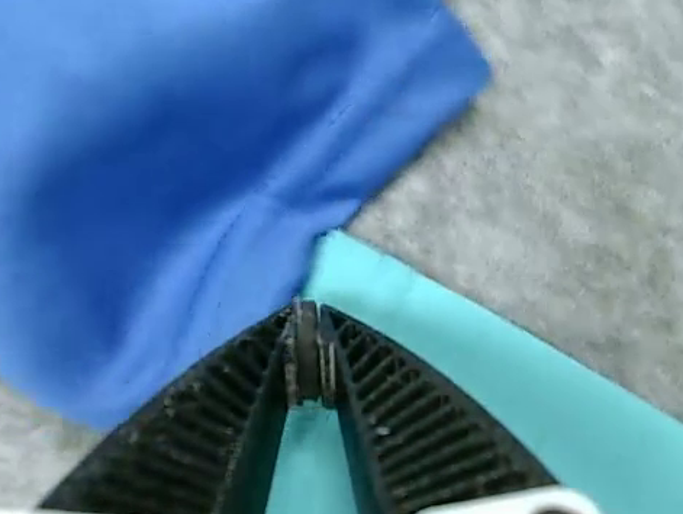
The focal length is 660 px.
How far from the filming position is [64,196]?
0.374 feet

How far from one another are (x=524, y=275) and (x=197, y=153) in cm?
7.8

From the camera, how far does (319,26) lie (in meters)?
0.13

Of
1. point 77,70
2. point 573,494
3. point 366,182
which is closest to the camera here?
point 573,494

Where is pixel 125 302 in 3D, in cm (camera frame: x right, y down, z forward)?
(-4.1, 0.9, 12.7)

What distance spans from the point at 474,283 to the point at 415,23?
5.9 centimetres

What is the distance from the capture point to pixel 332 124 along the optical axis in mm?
135

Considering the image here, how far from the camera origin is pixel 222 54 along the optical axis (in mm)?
120

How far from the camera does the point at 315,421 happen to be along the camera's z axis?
130 millimetres

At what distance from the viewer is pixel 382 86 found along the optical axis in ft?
0.44

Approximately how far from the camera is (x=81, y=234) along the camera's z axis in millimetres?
118

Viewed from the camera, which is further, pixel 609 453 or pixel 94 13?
pixel 609 453

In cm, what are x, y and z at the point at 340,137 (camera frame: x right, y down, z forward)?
(0.0, -2.5, 13.5)

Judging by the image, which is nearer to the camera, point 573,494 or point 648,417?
point 573,494

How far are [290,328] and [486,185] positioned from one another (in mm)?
62

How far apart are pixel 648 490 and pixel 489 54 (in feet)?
0.34

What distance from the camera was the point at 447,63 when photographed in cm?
13.9
